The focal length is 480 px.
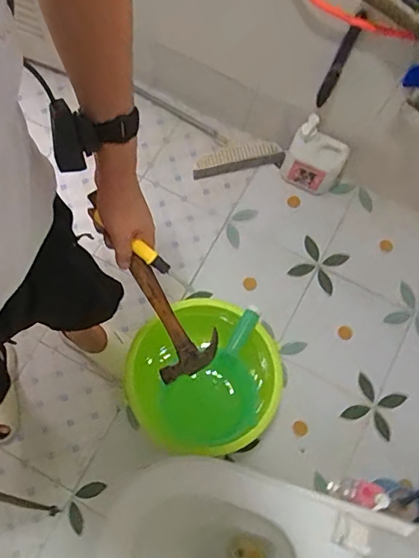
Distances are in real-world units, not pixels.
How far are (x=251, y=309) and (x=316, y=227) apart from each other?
0.51m

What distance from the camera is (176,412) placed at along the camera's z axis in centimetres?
101.9

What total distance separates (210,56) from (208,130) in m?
0.23

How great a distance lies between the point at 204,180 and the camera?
58.36 inches

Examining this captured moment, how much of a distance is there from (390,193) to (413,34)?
1.779 ft

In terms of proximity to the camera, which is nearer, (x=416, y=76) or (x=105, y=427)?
(x=416, y=76)

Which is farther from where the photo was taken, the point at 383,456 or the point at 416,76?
the point at 383,456

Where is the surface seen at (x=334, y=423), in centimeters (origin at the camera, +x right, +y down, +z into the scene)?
(31.9, 37.8, 127.9)

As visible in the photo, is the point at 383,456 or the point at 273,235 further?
the point at 273,235

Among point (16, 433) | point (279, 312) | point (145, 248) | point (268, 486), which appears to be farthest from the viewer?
point (279, 312)

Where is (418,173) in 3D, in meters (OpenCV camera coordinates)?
(0.557, -0.282, 1.390)

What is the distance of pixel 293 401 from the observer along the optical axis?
51.45 inches

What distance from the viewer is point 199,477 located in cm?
94.5

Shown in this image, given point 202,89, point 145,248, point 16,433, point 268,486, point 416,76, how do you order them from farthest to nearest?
1. point 202,89
2. point 16,433
3. point 416,76
4. point 268,486
5. point 145,248

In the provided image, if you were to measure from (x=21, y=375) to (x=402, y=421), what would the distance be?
3.274 feet

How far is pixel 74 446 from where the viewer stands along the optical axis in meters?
1.22

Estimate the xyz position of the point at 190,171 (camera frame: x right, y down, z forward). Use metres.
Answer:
(-0.065, -0.323, 1.477)

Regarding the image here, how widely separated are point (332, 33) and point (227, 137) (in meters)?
0.48

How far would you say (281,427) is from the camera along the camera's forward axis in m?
1.27

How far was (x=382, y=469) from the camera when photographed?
47.91 inches

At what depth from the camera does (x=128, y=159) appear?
20.24 inches

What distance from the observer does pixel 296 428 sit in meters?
1.28

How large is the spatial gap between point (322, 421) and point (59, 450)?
692 millimetres
